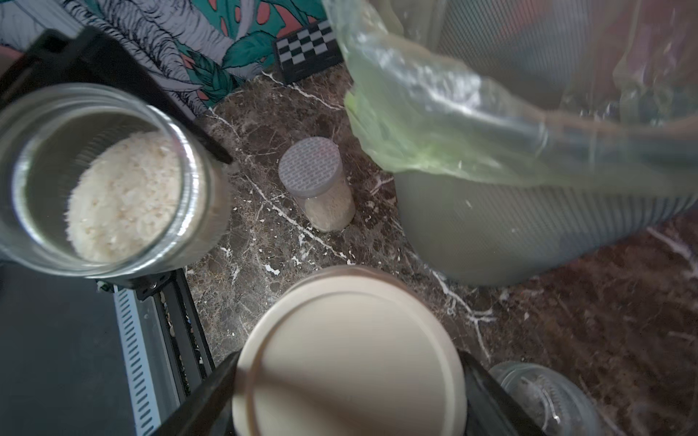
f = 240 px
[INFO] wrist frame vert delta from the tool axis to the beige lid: Up: 0.6in
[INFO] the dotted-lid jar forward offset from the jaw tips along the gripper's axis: 9.3in
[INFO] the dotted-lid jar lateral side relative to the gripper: Left
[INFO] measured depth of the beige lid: 3.2in
